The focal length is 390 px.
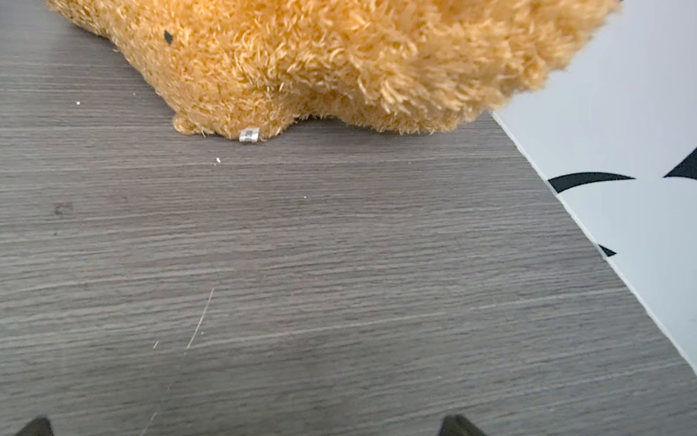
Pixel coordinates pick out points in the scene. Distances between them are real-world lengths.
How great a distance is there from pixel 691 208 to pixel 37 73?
1.369 feet

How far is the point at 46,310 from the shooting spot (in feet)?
0.441

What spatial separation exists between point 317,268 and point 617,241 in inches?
9.81

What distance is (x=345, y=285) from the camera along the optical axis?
196 millimetres

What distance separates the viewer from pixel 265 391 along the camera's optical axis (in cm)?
15.2

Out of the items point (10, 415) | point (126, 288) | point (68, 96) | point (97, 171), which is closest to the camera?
point (10, 415)

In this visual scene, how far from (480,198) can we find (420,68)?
0.153 meters

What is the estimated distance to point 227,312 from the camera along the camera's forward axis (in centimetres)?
16.4

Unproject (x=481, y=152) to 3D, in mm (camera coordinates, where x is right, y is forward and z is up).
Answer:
(87, 305, 43)

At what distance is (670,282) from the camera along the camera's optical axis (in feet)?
1.024

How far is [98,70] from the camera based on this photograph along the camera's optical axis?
0.224 m

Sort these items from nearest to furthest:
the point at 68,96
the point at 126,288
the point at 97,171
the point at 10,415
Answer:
1. the point at 10,415
2. the point at 126,288
3. the point at 97,171
4. the point at 68,96

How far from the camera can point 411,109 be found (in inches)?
6.07

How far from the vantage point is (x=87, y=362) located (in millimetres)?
131

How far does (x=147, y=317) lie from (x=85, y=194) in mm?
72

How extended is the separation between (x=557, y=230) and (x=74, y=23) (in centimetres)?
33.0

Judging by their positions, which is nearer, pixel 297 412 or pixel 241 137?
pixel 297 412

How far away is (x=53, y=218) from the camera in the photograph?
0.515 ft

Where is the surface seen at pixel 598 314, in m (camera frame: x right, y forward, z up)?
(0.124, 0.245, -0.047)

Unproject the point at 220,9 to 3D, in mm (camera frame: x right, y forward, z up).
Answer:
(-55, 158, 84)

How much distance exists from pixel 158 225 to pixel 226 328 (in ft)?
0.196

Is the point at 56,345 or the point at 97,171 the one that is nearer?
the point at 56,345
